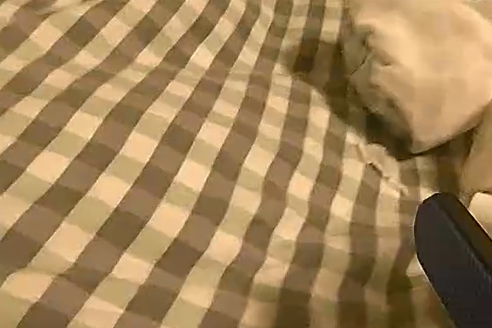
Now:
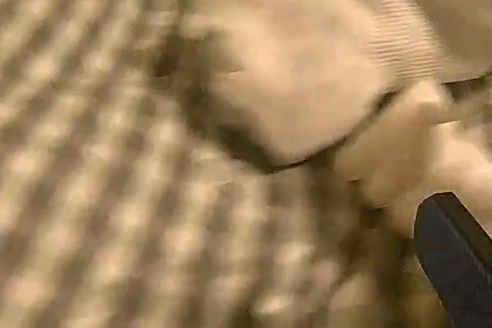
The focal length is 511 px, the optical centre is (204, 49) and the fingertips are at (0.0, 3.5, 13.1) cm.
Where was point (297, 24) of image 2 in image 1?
[434, 29]
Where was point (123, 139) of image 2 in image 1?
[280, 121]
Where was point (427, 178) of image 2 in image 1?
out of view
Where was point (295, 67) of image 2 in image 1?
[436, 66]
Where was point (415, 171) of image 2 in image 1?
out of view
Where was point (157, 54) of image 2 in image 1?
[294, 52]
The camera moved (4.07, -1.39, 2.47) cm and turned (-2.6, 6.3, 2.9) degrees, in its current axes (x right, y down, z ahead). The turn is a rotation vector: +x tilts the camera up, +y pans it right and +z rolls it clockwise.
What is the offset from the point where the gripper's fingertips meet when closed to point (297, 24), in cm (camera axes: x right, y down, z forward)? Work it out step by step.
Match in image 1: (434, 29)
Lens distortion: too large to triangulate
Depth ≈ 19.1 cm
Right of the camera = (x - centre x) * depth / focal length = (297 - 204) * 19.1 / 511 = 3.5 cm
Down from the camera = (y - centre y) * depth / focal length = (24 - 49) * 19.1 / 511 = -0.9 cm
From the fingertips = (right, down, depth) - fingertips = (3.5, -0.9, 19.1) - (0.0, 3.5, 13.1) = (3.5, -4.4, 6.0) cm
Would closing now pinch that exact spot? no
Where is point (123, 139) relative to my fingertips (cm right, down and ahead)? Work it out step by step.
Match in image 1: (280, 121)
Lens distortion: small
With the camera's turn undone = (280, 121) rotated by (2.6, -6.3, -2.9) degrees = (226, 94)
Parallax in x = 226 - 123 = 103 px
Pixels from centre = 226 - 204 = 22 px
Depth = (focal length * move right - pixels from centre * move ahead) / parallax = (511 * 4.07 - 22 * 2.47) / 103 = (2079.77 - 54.34) / 103 = 2025.43 / 103 = 19.7 cm
Right of the camera = (x - centre x) * depth / focal length = (123 - 204) * 19.7 / 511 = -3.1 cm
Down from the camera = (y - centre y) * depth / focal length = (139 - 49) * 19.7 / 511 = 3.5 cm
From the fingertips = (right, down, depth) - fingertips = (-3.1, 3.5, 19.7) - (0.0, 3.5, 13.1) = (-3.1, 0.0, 6.6) cm
Would closing now pinch that exact spot? no
